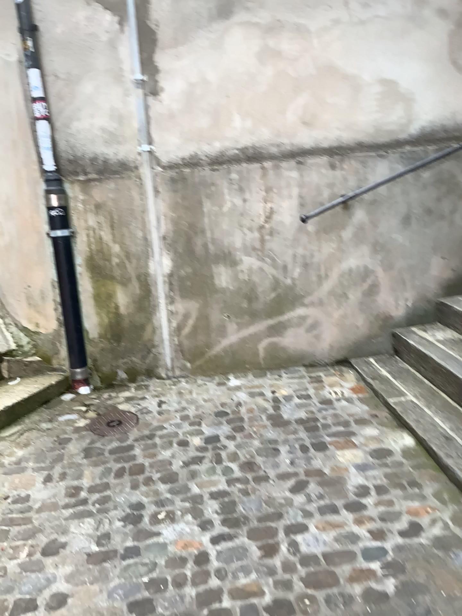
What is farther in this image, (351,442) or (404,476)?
(351,442)

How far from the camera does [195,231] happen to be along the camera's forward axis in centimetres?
313

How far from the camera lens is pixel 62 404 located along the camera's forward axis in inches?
117

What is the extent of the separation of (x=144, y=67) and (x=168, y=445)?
2122mm

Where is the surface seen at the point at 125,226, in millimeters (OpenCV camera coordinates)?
(-635, -454, 3105)

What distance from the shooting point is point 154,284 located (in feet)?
10.4

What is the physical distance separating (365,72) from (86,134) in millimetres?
1713

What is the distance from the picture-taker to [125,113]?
9.91 ft

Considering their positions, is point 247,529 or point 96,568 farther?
point 247,529

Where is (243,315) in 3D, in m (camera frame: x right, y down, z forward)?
(0.08, 0.09, 3.24)

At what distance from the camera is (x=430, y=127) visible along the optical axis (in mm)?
3150

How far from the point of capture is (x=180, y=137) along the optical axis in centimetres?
306

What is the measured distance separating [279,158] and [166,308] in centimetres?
114

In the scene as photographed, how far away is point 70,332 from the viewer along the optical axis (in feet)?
10.3

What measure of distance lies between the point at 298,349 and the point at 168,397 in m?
0.89

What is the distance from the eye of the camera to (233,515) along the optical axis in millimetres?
1996

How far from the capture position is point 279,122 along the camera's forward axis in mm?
3096

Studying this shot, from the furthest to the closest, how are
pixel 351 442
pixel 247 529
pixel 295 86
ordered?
pixel 295 86
pixel 351 442
pixel 247 529

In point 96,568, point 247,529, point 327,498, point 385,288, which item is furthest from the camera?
point 385,288

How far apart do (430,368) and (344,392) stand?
484 mm

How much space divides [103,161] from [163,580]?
228cm

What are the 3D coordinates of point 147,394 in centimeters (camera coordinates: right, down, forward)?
(-49, 55, 303)

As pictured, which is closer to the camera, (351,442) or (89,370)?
(351,442)
